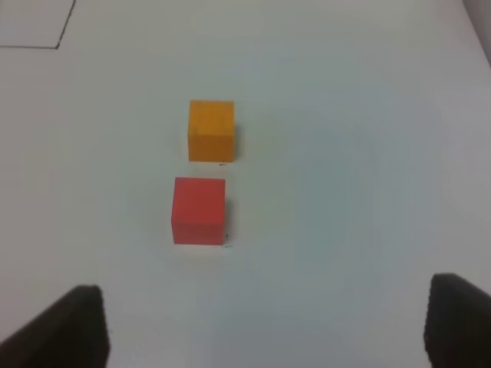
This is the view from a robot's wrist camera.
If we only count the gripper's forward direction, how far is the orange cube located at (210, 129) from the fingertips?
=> 299 millimeters.
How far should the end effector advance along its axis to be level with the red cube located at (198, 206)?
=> 231 millimeters.
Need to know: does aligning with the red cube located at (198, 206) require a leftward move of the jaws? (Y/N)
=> Y.
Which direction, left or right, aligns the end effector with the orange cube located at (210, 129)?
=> Left.
